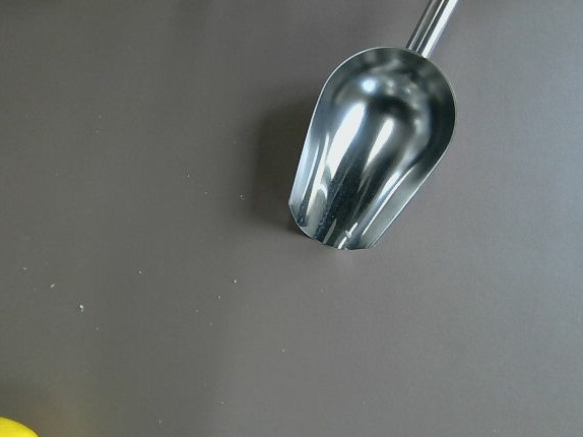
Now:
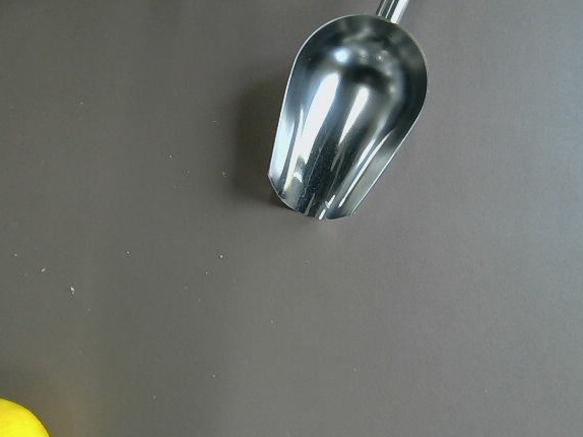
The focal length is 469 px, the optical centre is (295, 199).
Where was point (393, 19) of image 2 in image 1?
[424, 54]
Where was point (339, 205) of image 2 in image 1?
[360, 236]
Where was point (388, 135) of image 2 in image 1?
[413, 168]
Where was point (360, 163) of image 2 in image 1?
[383, 194]
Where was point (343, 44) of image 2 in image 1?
[371, 74]
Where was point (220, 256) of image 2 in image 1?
[234, 280]
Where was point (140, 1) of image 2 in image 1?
[165, 15]
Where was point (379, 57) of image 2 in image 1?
[407, 89]
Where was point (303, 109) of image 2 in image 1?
[328, 136]
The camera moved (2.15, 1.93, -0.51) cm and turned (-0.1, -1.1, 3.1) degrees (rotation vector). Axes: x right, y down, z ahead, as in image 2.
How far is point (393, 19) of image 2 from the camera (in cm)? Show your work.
Same point in image 1: (424, 54)
Lens distortion: small
Corrected for the turn = (424, 54) rotated by (0.1, 1.1, -3.1) degrees = (426, 45)
Disparity in x = 426 - 393 = 33 px
Pixels from centre = 426 - 295 = 131 px
Depth = (focal length · move right - pixels from centre · move ahead) / disparity = (469 · 2.15 - 131 · (-0.51)) / 33 = (1008.35 - (-66.81)) / 33 = 1075.16 / 33 = 32.6 cm
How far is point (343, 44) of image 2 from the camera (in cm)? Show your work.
Same point in image 1: (371, 74)
Lens distortion: small
Corrected for the turn = (371, 74) rotated by (0.1, 1.1, -3.1) degrees = (373, 69)
Disparity in x = 373 - 343 = 30 px
Pixels from centre = 373 - 295 = 78 px
Depth = (focal length · move right - pixels from centre · move ahead) / disparity = (469 · 2.15 - 78 · (-0.51)) / 30 = (1008.35 - (-39.78)) / 30 = 1048.13 / 30 = 34.9 cm
